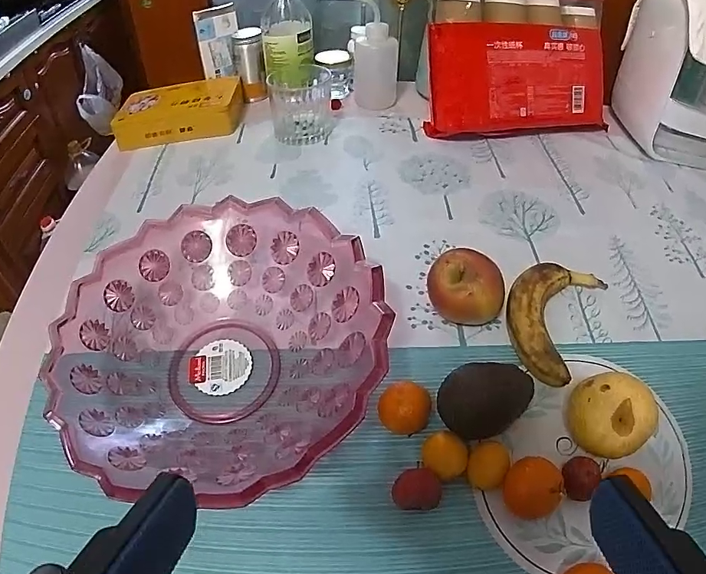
the empty pink faceted plastic bowl seen at x=215, y=354 camera depth (inches) ... 15
point x=374, y=101 depth estimate (inches) ... 26
distant one of point x=581, y=511, point x=495, y=255 ... point x=495, y=255
farther item, point x=258, y=240 vs point x=648, y=232 ... point x=648, y=232
